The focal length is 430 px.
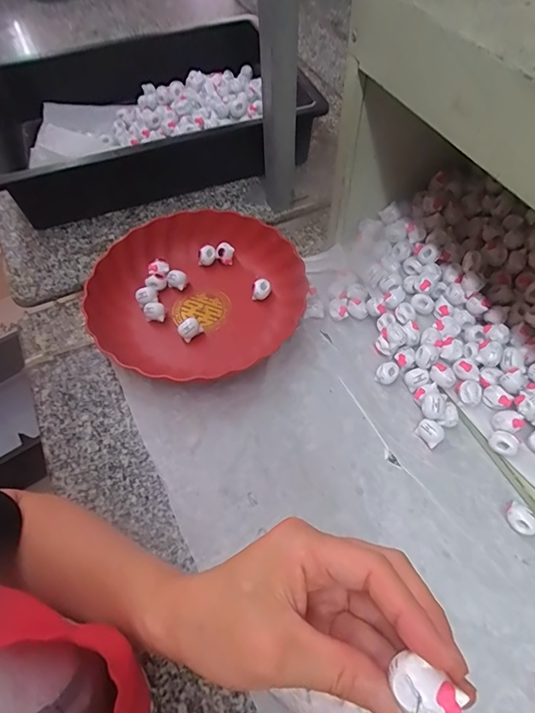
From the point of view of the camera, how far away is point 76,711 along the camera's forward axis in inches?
7.56

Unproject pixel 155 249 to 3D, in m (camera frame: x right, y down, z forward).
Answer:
(-0.145, -0.138, 0.560)

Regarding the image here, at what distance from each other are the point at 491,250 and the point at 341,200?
175mm

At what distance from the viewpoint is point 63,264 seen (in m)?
0.58

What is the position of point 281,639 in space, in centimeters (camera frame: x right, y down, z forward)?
(0.6, 11.5, 17.5)

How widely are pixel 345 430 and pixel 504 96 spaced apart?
302 millimetres

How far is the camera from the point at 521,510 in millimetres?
379

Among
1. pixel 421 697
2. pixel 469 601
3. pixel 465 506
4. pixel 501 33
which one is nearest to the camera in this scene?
pixel 421 697

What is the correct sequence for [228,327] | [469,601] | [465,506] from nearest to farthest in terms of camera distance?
[469,601] → [465,506] → [228,327]

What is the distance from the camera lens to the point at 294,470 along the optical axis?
0.42 meters

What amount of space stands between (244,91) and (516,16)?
455mm

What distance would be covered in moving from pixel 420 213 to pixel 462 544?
14.61 inches

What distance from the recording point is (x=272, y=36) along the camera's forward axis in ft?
1.42

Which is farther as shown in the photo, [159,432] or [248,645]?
[159,432]

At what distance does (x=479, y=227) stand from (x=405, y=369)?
0.20 meters

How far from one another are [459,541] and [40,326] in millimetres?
515

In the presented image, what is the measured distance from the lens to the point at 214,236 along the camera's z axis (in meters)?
0.57

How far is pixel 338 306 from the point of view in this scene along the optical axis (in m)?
0.51

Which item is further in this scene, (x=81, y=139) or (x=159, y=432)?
(x=81, y=139)

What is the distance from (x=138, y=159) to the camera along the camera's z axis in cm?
57.8

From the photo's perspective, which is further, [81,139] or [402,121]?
[81,139]

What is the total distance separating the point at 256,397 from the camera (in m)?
0.47

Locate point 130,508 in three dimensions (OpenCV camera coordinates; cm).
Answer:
(-13.0, 14.4, 41.0)
